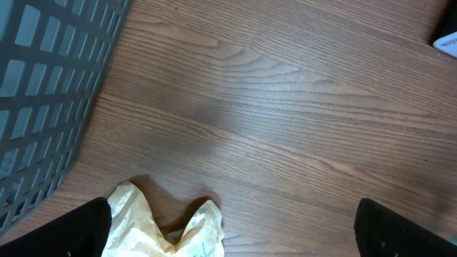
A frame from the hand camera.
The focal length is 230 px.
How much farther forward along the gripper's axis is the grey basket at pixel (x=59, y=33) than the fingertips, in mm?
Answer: About 127mm.
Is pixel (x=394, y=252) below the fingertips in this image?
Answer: Yes.
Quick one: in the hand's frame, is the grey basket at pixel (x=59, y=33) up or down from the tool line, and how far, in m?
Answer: It's 0.060m up.
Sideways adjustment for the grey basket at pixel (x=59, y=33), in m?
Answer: 0.136m left or so.
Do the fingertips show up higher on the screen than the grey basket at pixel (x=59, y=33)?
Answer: No.
